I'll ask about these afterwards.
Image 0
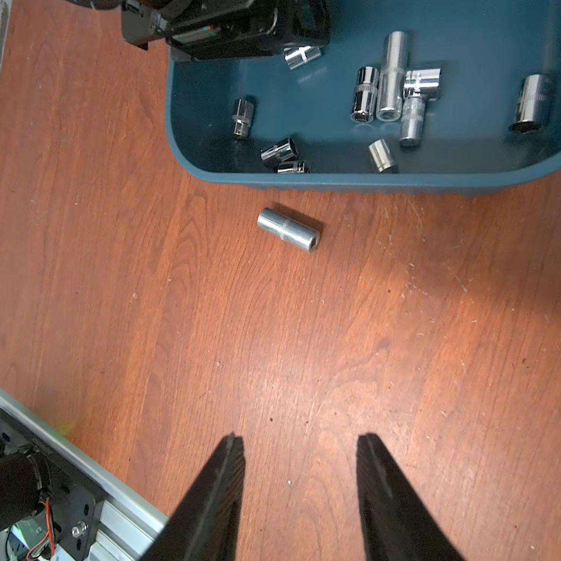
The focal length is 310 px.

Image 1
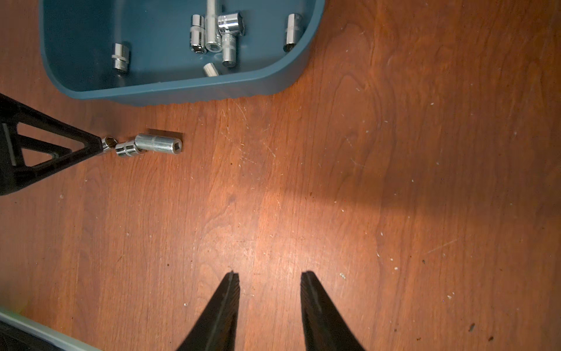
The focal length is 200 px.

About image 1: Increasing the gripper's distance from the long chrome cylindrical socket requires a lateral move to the right.
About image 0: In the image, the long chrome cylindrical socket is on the right.
